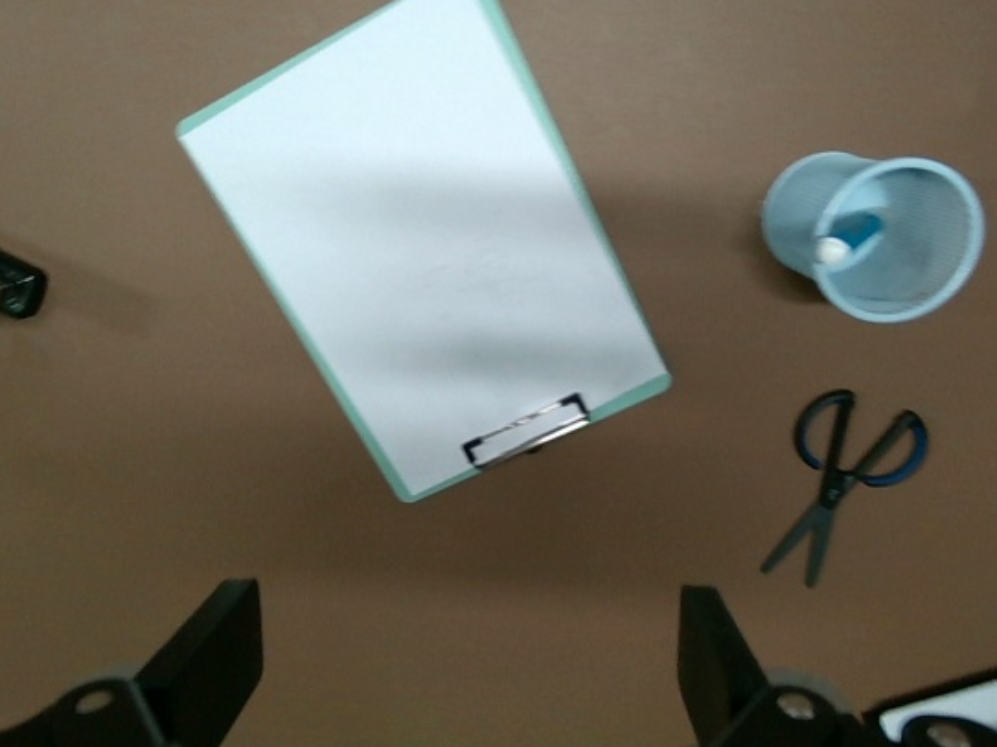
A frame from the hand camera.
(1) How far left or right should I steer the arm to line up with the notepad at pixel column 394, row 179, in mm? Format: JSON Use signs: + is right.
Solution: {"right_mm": -71}
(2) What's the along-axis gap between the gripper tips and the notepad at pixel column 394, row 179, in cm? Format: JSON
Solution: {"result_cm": 32.3}
